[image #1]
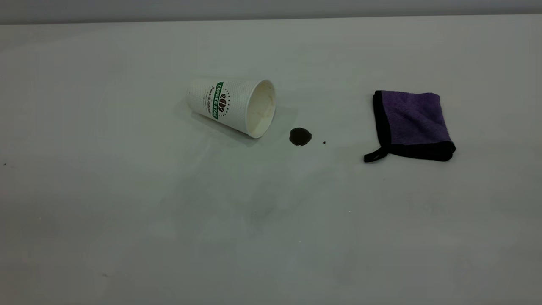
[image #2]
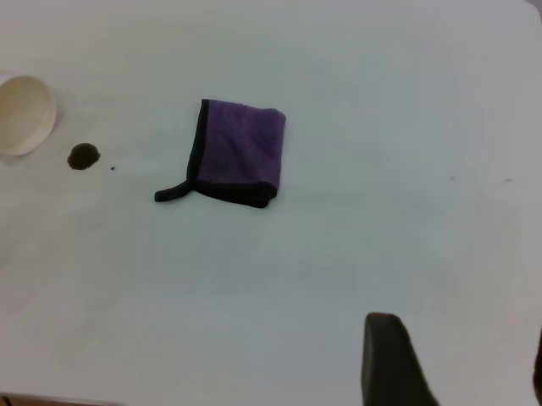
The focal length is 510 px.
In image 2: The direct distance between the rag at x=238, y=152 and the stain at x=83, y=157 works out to 0.175 meters.
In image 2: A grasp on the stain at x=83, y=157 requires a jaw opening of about 0.035 meters.
